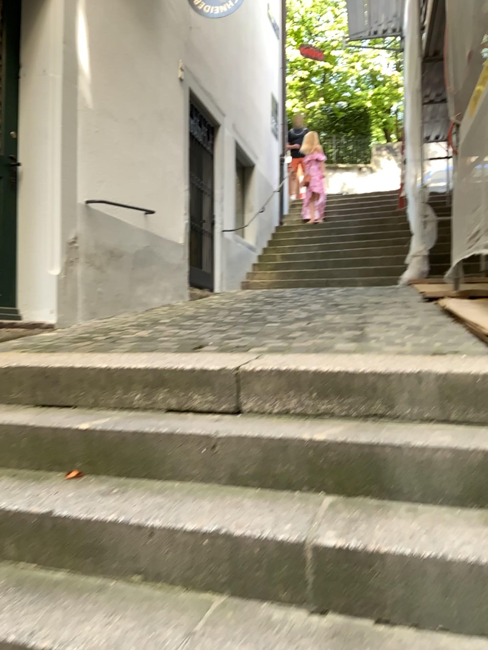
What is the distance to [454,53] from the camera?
3832 mm

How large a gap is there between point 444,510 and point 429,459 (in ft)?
0.43

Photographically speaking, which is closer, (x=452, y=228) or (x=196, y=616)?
(x=196, y=616)

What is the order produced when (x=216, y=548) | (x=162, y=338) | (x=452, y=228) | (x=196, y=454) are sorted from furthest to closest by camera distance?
1. (x=452, y=228)
2. (x=162, y=338)
3. (x=196, y=454)
4. (x=216, y=548)

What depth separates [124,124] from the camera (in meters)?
4.55

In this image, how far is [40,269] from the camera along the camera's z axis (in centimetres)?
363

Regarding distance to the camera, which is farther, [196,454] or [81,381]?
[81,381]

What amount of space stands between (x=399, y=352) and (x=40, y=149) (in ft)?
9.33

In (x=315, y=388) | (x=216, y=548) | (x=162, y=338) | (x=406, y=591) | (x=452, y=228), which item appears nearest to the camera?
(x=406, y=591)

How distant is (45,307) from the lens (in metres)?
3.62

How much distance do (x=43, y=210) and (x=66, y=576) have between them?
277cm

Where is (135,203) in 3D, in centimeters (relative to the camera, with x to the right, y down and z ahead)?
(-95, -104, 469)

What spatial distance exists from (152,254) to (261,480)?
366 cm

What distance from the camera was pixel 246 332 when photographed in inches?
112

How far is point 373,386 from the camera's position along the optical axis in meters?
1.75

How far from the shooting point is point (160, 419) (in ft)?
5.85

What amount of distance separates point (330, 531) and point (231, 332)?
166 cm

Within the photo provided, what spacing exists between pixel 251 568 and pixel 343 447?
42cm

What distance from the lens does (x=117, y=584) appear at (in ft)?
4.54

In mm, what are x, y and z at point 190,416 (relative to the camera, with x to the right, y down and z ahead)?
(-182, 312, 1812)

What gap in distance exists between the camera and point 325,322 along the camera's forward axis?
307 centimetres

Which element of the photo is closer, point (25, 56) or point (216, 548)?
point (216, 548)

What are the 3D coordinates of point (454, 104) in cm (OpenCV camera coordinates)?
(153, -160, 396)
